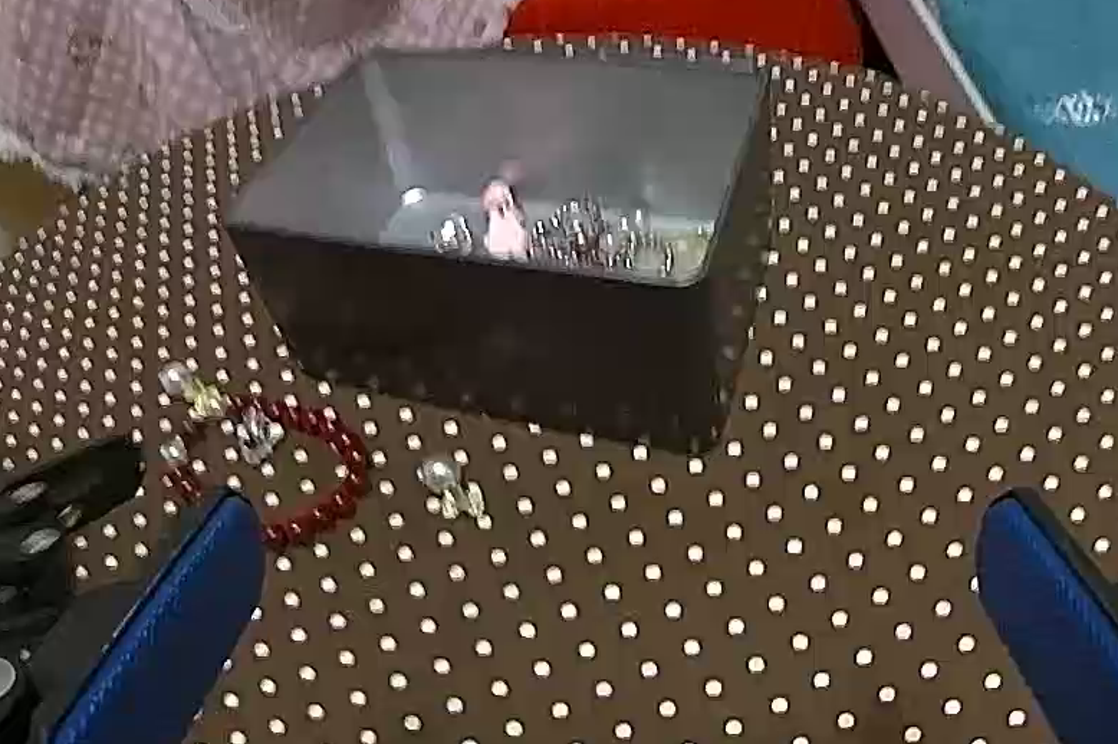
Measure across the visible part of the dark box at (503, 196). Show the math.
Real size: about 11.4 cm
Edges: (465, 409), (530, 53)
Apparent size = sqrt((530 - 465)^2 + (409 - 53)^2) = 362 px
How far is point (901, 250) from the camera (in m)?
0.290
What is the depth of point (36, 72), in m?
0.796
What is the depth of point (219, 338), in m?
0.298
